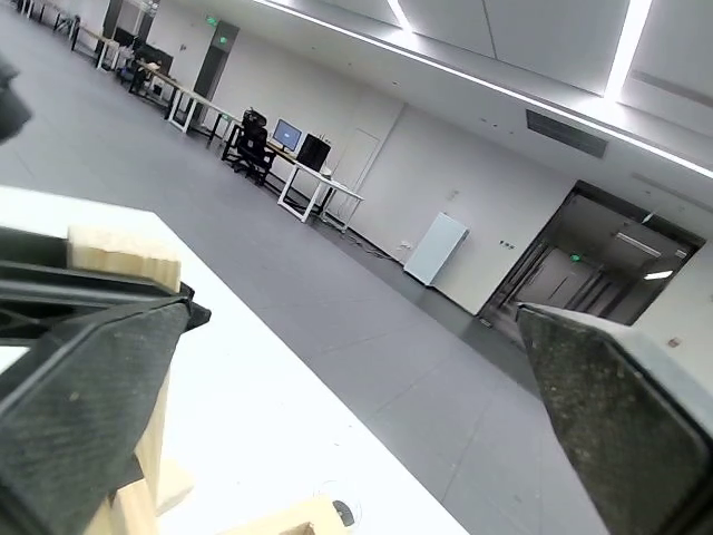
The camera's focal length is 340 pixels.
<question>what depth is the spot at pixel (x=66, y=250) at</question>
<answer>About 13.4 centimetres</answer>
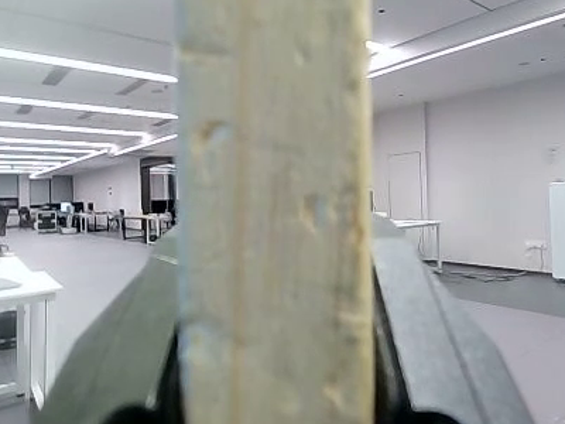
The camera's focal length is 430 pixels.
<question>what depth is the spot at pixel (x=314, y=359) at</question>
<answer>About 6.0 centimetres</answer>
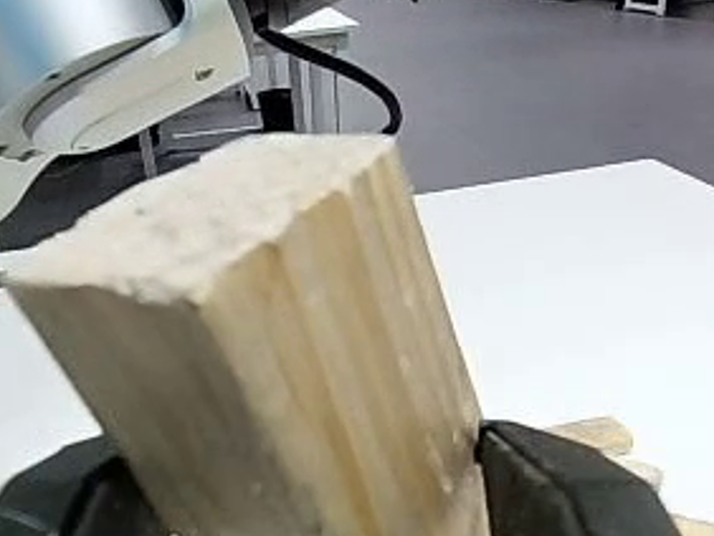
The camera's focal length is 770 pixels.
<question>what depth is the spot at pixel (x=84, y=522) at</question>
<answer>About 6.8 centimetres</answer>
